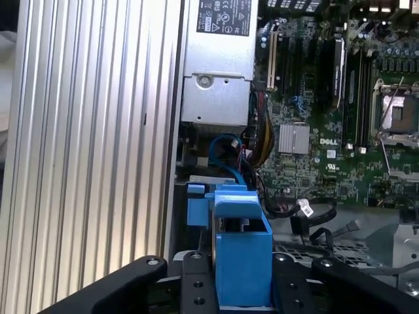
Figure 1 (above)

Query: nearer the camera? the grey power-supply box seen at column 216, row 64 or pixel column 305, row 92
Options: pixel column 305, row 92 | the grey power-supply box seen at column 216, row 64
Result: the grey power-supply box seen at column 216, row 64
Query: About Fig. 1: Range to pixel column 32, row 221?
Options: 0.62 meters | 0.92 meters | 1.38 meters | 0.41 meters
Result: 0.41 meters
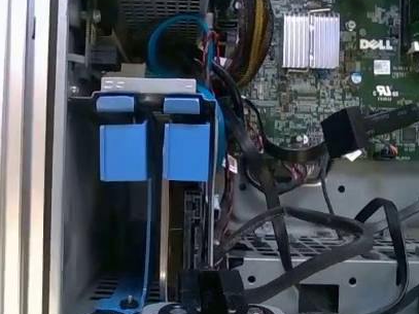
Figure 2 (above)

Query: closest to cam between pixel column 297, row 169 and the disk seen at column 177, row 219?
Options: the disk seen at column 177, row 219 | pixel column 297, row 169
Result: the disk seen at column 177, row 219
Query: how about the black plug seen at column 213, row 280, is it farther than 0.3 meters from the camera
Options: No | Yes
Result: No
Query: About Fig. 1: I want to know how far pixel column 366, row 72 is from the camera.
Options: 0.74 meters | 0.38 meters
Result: 0.38 meters
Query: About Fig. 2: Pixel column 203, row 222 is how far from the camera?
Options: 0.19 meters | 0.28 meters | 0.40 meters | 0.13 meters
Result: 0.19 meters
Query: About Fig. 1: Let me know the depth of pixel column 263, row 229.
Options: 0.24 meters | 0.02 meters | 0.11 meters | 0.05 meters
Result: 0.11 meters
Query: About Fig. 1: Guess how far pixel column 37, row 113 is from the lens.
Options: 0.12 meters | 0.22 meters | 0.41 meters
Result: 0.41 meters
